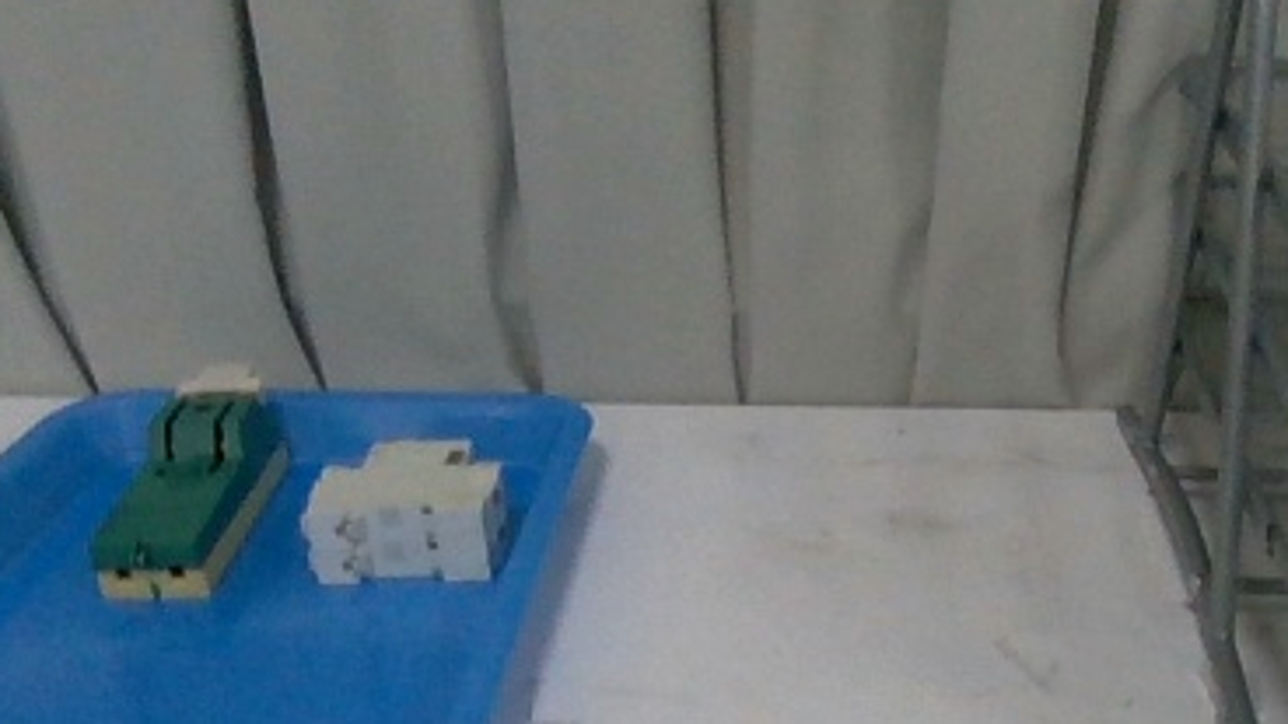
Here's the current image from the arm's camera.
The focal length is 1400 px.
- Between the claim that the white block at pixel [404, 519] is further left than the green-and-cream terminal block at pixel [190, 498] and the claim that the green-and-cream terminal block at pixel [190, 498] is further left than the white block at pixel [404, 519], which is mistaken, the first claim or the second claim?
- The first claim.
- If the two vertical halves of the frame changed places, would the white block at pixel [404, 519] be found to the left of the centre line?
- No.
